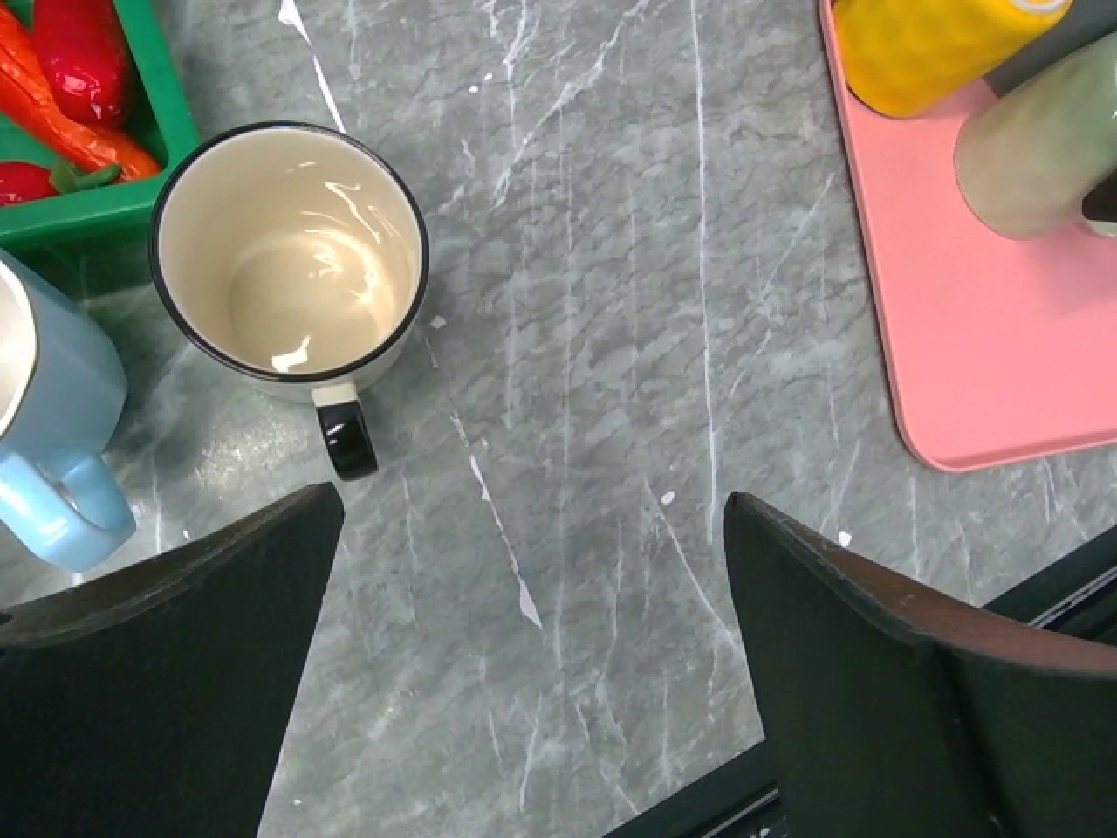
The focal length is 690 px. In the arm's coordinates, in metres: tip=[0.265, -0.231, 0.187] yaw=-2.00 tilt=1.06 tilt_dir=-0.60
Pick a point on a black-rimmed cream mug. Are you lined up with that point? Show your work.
Black-rimmed cream mug: at (292, 252)
Where the gripper would land if lowered straight down: (435, 516)
Error right in the picture ≈ -0.070 m
Error up in the picture ≈ 0.115 m
Picture right, in the arm's axes = (cos(yaw), sin(yaw)) = (cos(-2.00), sin(-2.00)) = (-0.416, -0.909)
Picture up, in the arm's axes = (-sin(yaw), cos(yaw)) = (0.909, -0.416)
Move = error right × picture right + error up × picture up = -0.070 × (-0.416, -0.909) + 0.115 × (0.909, -0.416) = (0.134, 0.016) m
Target = tip + move = (0.265, -0.231) + (0.134, 0.016) = (0.399, -0.215) m
Distance to move = √(0.134² + 0.016²) = 0.135 m
Lined up (within 0.02 m)? 0.135 ≥ 0.02, so no
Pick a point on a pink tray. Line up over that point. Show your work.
Pink tray: at (999, 327)
Where the gripper would land if lowered straight down: (435, 516)
Error right in the picture ≈ 0.333 m
Error up in the picture ≈ 0.119 m
Picture right, in the arm's axes = (cos(yaw), sin(yaw)) = (cos(-2.00), sin(-2.00)) = (-0.416, -0.909)
Picture up, in the arm's axes = (-sin(yaw), cos(yaw)) = (0.909, -0.416)
Move = error right × picture right + error up × picture up = 0.333 × (-0.416, -0.909) + 0.119 × (0.909, -0.416) = (-0.030, -0.352) m
Target = tip + move = (0.265, -0.231) + (-0.030, -0.352) = (0.235, -0.583) m
Distance to move = √((-0.030)² + (-0.352)²) = 0.353 m
Lined up already (within 0.02 m)? 0.353 ≥ 0.02, so no
